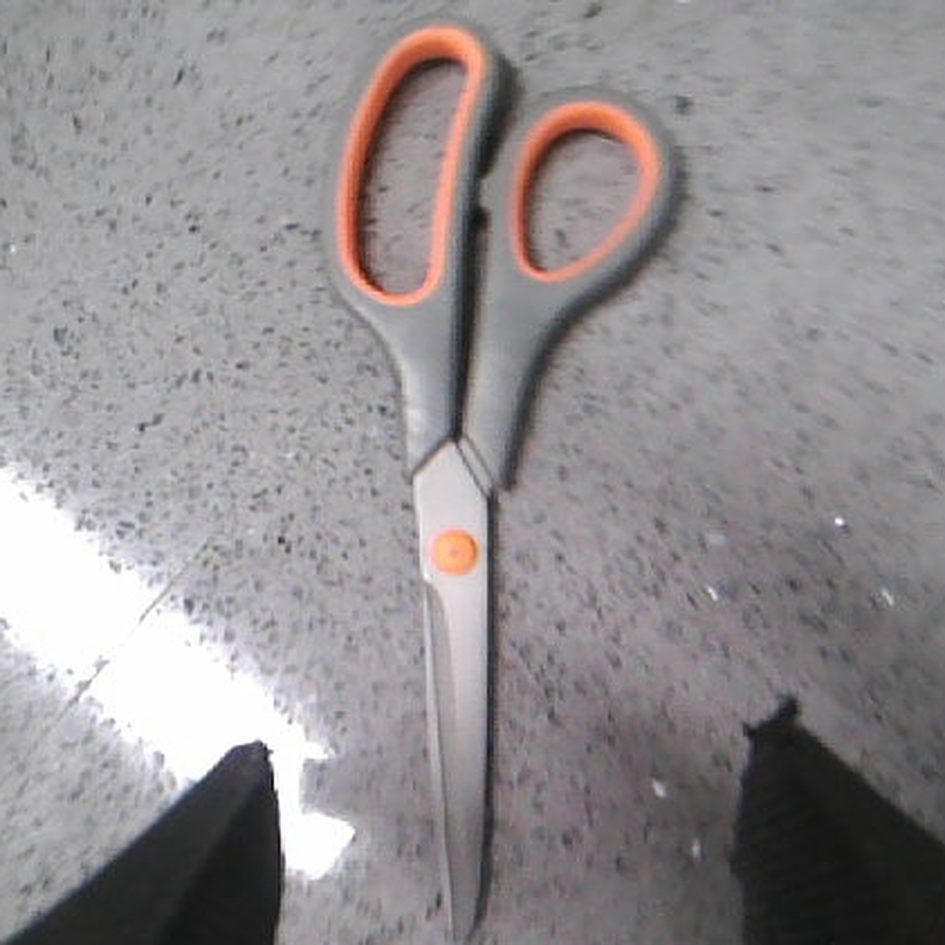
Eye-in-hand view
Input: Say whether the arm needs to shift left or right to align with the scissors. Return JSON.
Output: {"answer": "left"}
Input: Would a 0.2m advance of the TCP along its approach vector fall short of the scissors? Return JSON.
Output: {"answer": false}
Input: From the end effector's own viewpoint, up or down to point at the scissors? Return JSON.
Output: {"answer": "up"}
